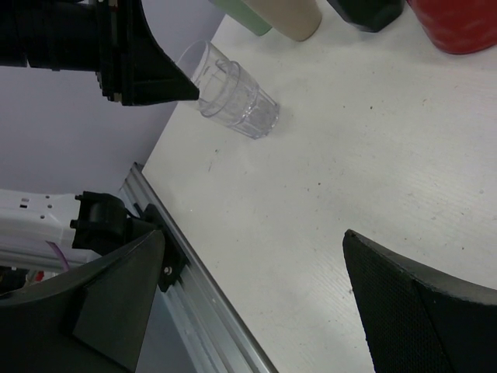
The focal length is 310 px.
Operator: In a depth map from this camera where larger values mean farther, would the beige tumbler seen at column 296, row 19 have a larger value than the red mug seen at column 460, row 26?
Robot: yes
Operator: Would the beige tumbler seen at column 296, row 19 have to move rightward in the image to sit directly above or below the red mug seen at column 460, row 26?
Robot: yes
Operator: Suppose a leash fixed at the camera lets a toy go as far as the red mug seen at column 460, row 26 at most. Could the toy get to the beige tumbler seen at column 296, row 19?
Robot: no
Operator: As the camera sees it, on which side, left or right, is the red mug seen at column 460, row 26 free to be touched without a sideways swipe also catching the beige tumbler seen at column 296, row 19?
Robot: right
